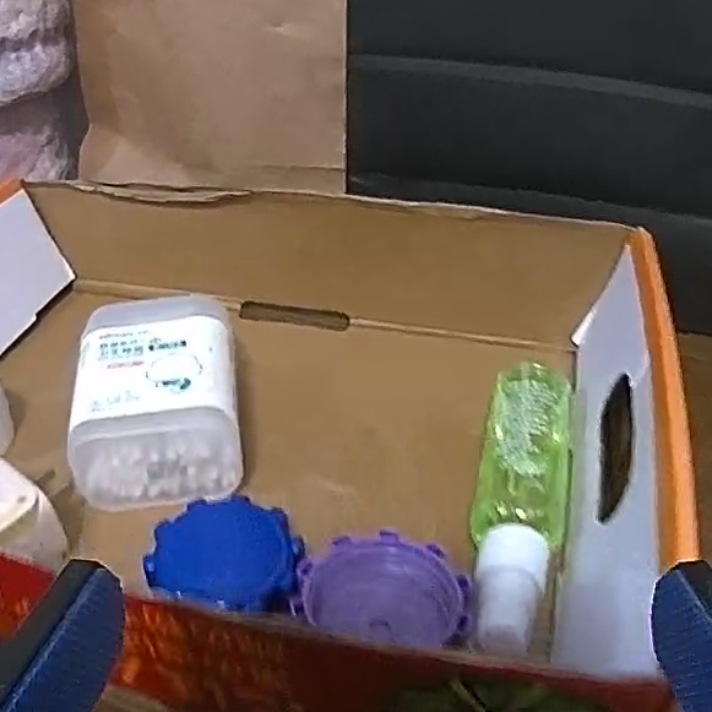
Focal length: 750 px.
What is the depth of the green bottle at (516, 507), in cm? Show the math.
True size ≈ 3.1 cm
Endpoints: (474, 501), (566, 516)
Apparent size = √((566 - 474)² + (516 - 501)²) = 93 px
Distance = focal length · true size / apparent size = 750 · 3.1 / 93 = 25.0 cm
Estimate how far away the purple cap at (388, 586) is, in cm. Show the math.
True size ≈ 5.2 cm
Endpoints: (299, 574), (471, 598)
Apparent size = √((471 - 299)² + (598 - 574)²) = 174 px
Distance = focal length · true size / apparent size = 750 · 5.2 / 174 = 22.4 cm
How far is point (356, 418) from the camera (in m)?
0.312
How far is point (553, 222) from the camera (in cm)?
32.0
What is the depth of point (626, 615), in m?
0.175
